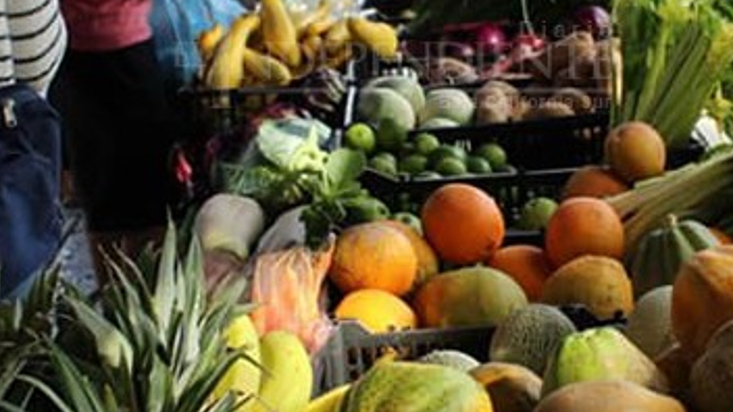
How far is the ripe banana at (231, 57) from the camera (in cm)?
414.1
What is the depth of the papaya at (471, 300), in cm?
247.3
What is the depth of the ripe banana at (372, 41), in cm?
441.4
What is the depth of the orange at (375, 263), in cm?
257.0
